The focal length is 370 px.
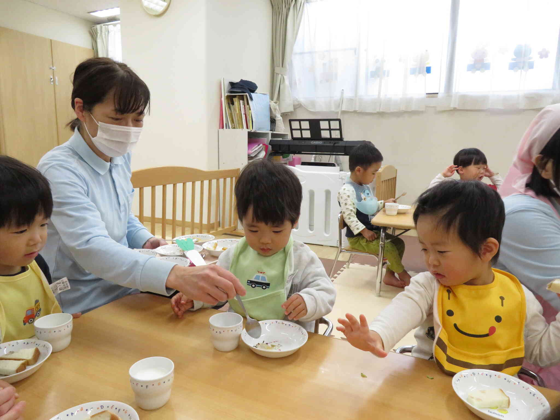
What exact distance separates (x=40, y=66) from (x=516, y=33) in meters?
5.51

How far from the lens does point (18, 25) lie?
15.4 ft

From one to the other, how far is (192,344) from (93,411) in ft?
0.85

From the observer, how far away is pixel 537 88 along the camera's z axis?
11.6 feet

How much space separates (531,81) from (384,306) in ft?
8.89

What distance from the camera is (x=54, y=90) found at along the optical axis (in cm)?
505

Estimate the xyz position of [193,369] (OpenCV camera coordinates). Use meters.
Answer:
(-0.17, 0.31, 0.73)

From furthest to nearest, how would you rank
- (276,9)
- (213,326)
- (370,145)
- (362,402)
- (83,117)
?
1. (276,9)
2. (370,145)
3. (83,117)
4. (213,326)
5. (362,402)

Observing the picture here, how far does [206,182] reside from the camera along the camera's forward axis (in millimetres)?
4340

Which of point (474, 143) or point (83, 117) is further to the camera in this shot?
point (474, 143)

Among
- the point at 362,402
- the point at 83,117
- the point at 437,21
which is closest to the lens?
the point at 362,402

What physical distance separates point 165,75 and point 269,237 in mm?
3597

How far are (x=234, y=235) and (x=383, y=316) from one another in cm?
324

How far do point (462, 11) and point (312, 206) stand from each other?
2443mm

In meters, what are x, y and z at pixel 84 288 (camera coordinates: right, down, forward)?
(-0.61, 0.25, 1.16)

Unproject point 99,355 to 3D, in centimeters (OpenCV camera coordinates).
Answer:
(-38, 30, 77)

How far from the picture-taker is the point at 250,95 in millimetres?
3922

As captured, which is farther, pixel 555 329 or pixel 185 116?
pixel 185 116

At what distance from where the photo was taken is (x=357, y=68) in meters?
4.17

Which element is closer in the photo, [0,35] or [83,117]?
[83,117]

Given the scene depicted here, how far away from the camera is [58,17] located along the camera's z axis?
5.11 m

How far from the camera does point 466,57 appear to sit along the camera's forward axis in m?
3.73

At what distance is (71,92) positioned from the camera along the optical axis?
4.12ft
